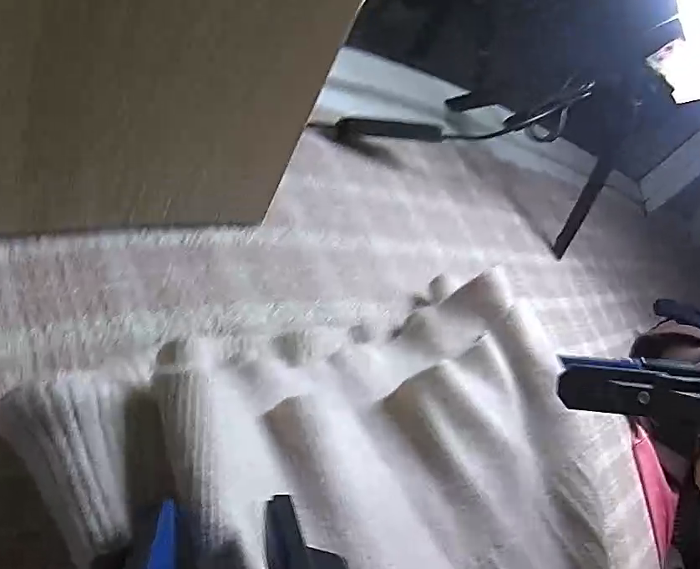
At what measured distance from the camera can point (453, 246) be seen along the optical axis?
29.7 centimetres

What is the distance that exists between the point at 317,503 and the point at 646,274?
1.601 ft

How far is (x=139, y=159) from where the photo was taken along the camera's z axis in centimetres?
17.9

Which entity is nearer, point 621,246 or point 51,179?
point 51,179

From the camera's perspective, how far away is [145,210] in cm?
19.6

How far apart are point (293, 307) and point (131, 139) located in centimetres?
9.3

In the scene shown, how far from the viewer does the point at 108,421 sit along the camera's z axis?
0.118m

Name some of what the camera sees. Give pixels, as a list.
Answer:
- white ribbed sweater (379, 478)

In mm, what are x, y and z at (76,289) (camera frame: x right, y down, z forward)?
(-97, 0, 165)

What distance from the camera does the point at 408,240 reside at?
277 mm

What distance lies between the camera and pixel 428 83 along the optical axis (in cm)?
39.9

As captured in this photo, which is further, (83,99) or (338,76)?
(338,76)

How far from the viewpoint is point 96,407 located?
0.119 metres

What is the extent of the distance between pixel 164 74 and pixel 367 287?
13.1 cm

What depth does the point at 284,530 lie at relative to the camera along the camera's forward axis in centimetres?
9.5

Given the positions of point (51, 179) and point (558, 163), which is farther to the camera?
point (558, 163)

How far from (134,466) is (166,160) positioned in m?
0.120

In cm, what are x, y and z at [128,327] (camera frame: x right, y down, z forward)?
(-7.8, 1.4, 16.9)
